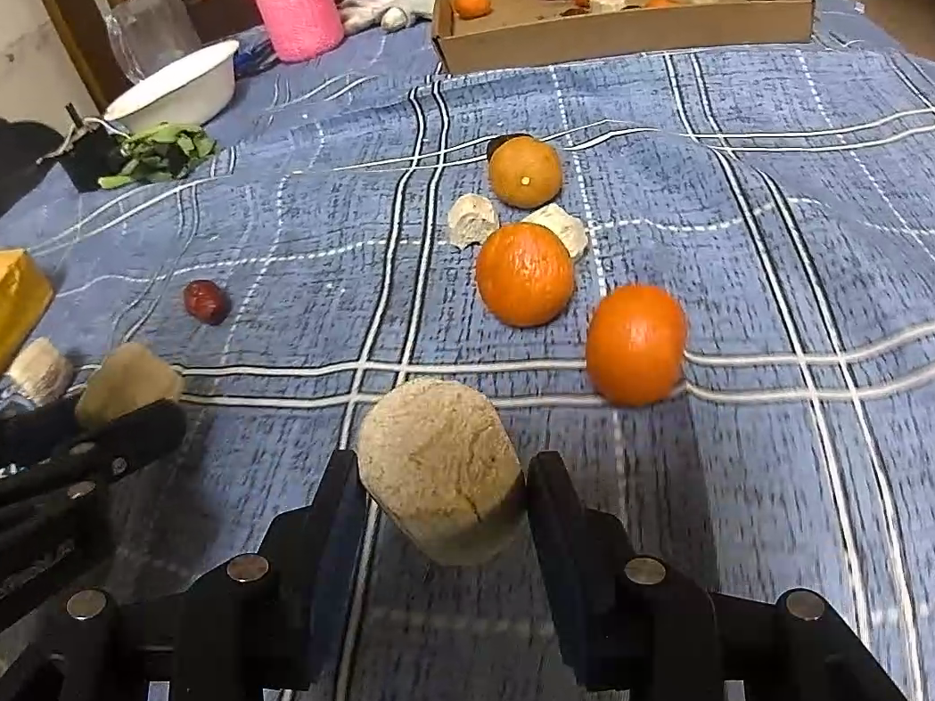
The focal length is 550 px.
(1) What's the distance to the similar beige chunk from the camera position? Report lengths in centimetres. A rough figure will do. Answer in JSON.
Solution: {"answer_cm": 11}
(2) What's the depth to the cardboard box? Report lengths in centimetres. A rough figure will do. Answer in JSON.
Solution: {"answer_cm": 32}
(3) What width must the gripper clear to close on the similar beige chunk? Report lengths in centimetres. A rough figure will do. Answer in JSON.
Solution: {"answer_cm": 4}
